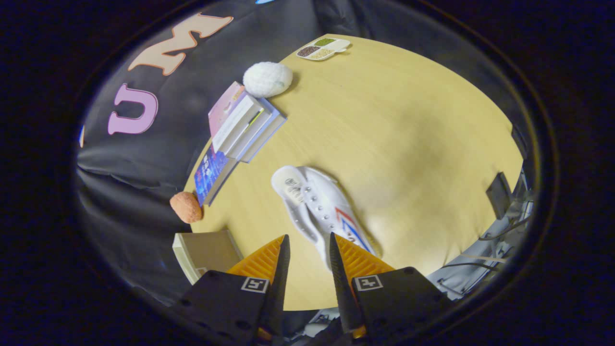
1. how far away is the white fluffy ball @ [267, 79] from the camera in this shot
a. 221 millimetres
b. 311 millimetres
b
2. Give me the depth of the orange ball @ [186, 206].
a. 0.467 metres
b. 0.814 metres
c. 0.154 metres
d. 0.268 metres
a
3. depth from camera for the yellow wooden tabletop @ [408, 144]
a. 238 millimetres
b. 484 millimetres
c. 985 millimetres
a
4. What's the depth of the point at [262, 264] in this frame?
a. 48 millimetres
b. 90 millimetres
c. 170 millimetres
b
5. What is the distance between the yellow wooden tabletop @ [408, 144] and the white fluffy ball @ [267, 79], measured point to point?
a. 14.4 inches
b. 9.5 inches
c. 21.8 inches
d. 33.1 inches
a
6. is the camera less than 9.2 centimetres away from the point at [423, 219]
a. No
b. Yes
a
